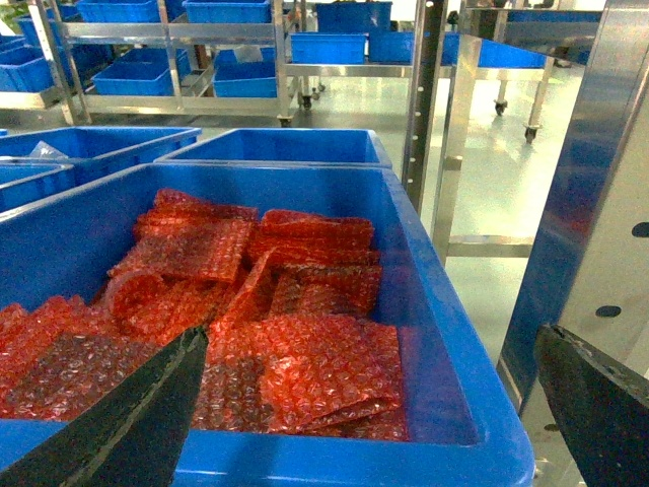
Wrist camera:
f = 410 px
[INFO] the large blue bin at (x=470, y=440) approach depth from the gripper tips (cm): 1.2
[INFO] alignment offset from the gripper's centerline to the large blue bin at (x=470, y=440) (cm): right: 3.9, down: 5.5
